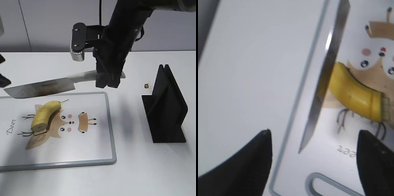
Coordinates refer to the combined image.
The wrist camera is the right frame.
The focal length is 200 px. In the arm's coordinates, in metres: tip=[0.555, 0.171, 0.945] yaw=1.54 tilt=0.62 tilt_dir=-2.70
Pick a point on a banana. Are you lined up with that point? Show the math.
Banana: at (356, 93)
Where the gripper would land if it went straight down: (349, 137)
Offset right in the picture ≈ 0.015 m
Offset up in the picture ≈ 0.054 m
Picture right, in the arm's axes = (cos(yaw), sin(yaw)) = (cos(1.54), sin(1.54)) = (0.031, 1.000)
Picture up, in the arm's axes = (-sin(yaw), cos(yaw)) = (-1.000, 0.031)
Move = offset right * picture right + offset up * picture up = 0.015 * (0.031, 1.000) + 0.054 * (-1.000, 0.031) = (-0.054, 0.017) m
Target = tip + move = (0.555, 0.171) + (-0.054, 0.017) = (0.501, 0.188) m
Length of the move = sqrt((-0.054)^2 + 0.017^2) = 0.057 m
Lined up (within 0.02 m)? 0.057 >= 0.02, so no
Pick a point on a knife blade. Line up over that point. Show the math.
Knife blade: at (330, 69)
Where the gripper would land if it went straight down: (349, 137)
Offset right in the picture ≈ -0.020 m
Offset up in the picture ≈ 0.090 m
Picture right, in the arm's axes = (cos(yaw), sin(yaw)) = (cos(1.54), sin(1.54)) = (0.031, 1.000)
Picture up, in the arm's axes = (-sin(yaw), cos(yaw)) = (-1.000, 0.031)
Move = offset right * picture right + offset up * picture up = -0.020 * (0.031, 1.000) + 0.090 * (-1.000, 0.031) = (-0.091, -0.017) m
Target = tip + move = (0.555, 0.171) + (-0.091, -0.017) = (0.464, 0.154) m
Length of the move = sqrt((-0.091)^2 + (-0.017)^2) = 0.093 m
Lined up before moving (within 0.02 m)? 0.093 >= 0.02, so no
